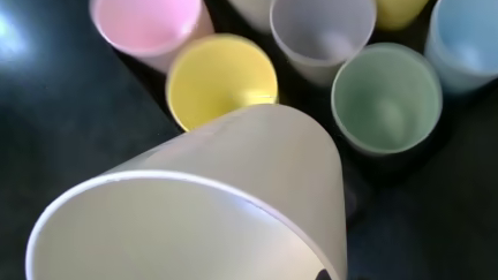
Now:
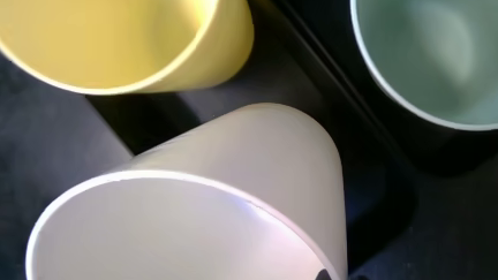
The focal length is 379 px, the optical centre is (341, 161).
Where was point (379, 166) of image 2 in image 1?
[351, 192]
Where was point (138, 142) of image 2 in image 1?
hidden
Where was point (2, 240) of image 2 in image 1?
hidden
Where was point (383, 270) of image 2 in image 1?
[357, 256]
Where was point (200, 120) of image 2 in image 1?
hidden
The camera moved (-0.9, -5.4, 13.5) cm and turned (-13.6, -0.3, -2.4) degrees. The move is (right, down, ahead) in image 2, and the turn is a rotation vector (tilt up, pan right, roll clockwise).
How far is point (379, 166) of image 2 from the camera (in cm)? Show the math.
Same point in image 1: (351, 192)
Lens distortion: small
With the camera's turn undone = (351, 192) rotated by (13.6, 0.3, 2.4) degrees = (354, 102)
Parallax in y = 102 - 166 = -64 px
Pixels from centre = 102 - 161 = -59 px
Depth = (focal length · move down - pixels from centre · move ahead) / parallax = (379 · (-5.4) - (-59) · 13.5) / (-64) = (-2046.6 - (-796.5)) / (-64) = -1250.1 / (-64) = 19.5 cm
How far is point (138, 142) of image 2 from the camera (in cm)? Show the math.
Same point in image 1: hidden, so can't triangulate
Depth by eye ≈ 19.2 cm
